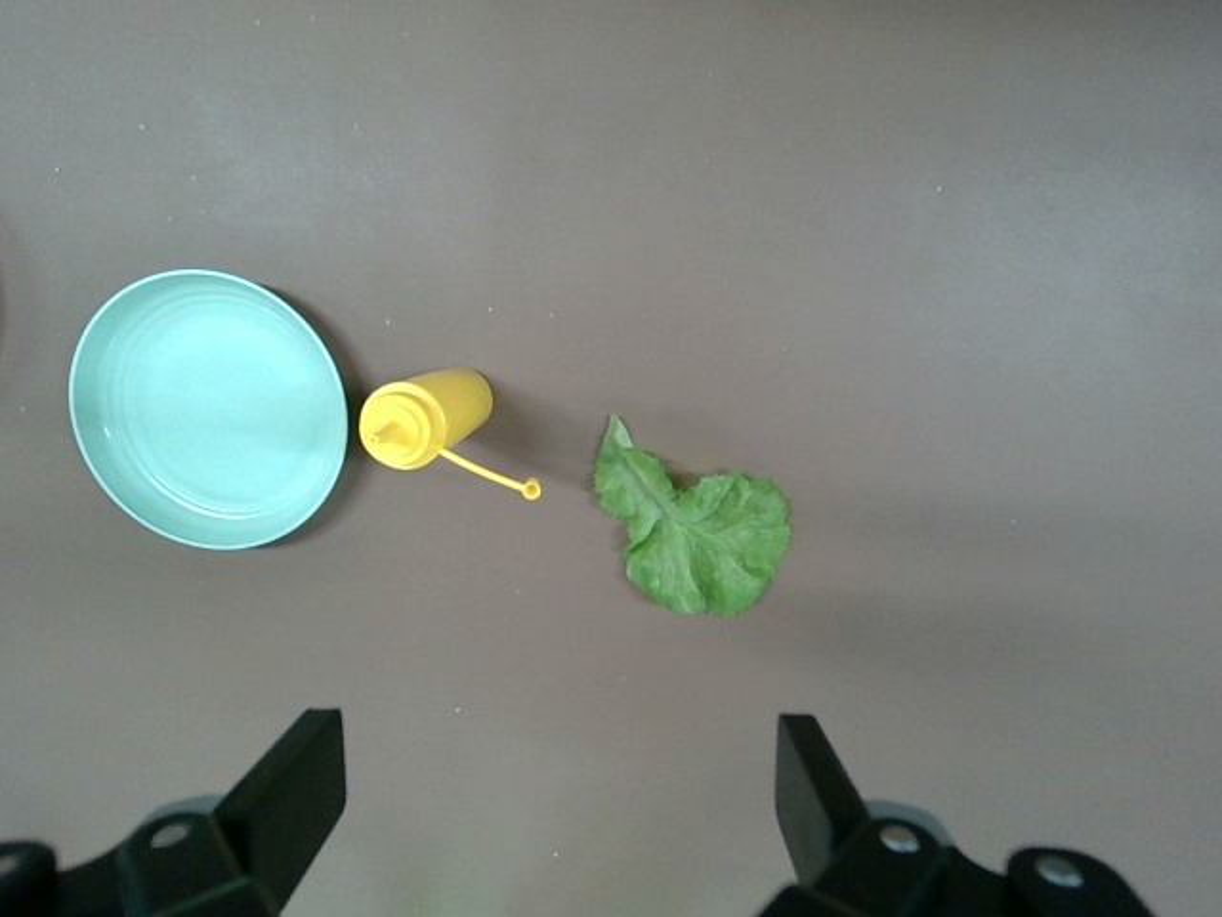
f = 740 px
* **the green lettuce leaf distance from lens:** 0.541 metres.
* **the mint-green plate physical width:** 0.199 metres.
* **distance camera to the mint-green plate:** 0.534 metres.
